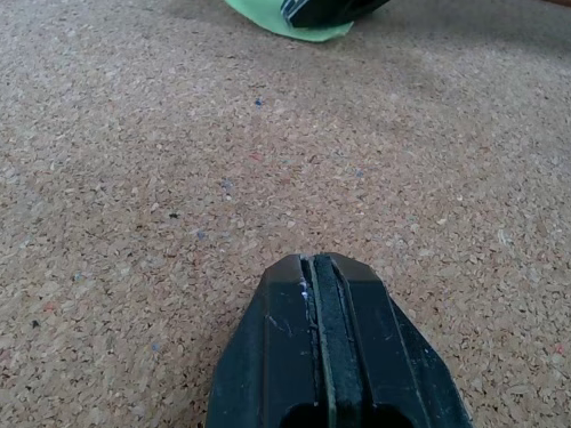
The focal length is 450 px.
[INFO] the point at (x=405, y=269) camera depth: 11.3 centimetres
[INFO] the point at (x=77, y=274) camera depth: 10.2 centimetres
[INFO] the point at (x=485, y=277) camera depth: 11.4 centimetres
[INFO] the point at (x=354, y=300) camera depth: 7.5 centimetres
[INFO] the point at (x=250, y=256) camera depth: 11.1 centimetres
